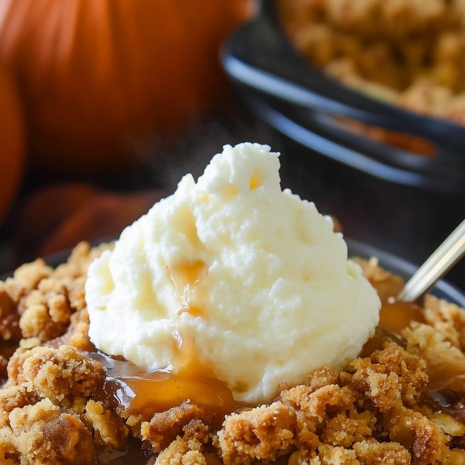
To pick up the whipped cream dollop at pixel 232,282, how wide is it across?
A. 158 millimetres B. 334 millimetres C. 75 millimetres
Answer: C
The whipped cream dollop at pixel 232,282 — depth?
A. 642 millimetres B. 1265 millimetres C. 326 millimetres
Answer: C
